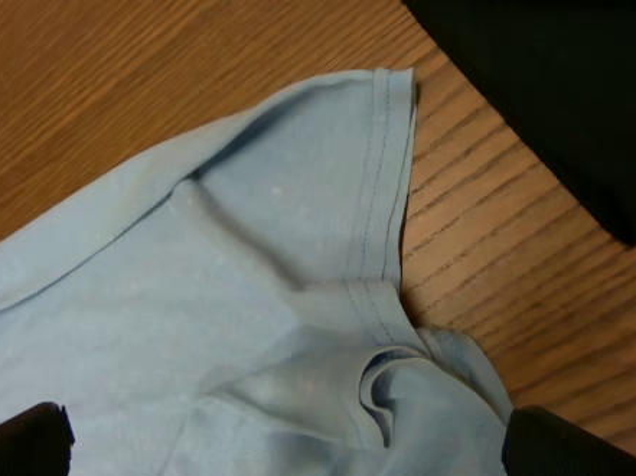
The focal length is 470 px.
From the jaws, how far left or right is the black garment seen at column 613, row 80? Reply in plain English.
The sideways correction needed to align the end effector with the black garment seen at column 613, row 80 is 114 mm right.
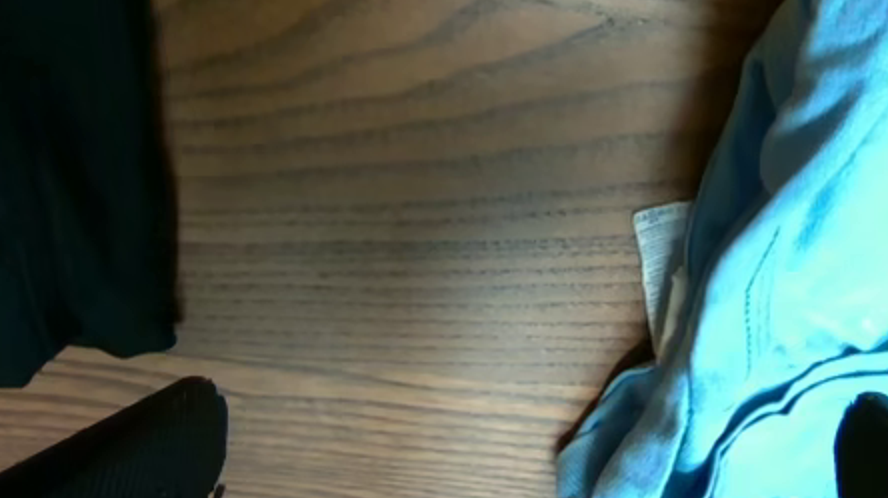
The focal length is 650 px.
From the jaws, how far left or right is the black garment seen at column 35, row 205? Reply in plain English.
The sideways correction needed to align the end effector with the black garment seen at column 35, row 205 is 116 mm left.
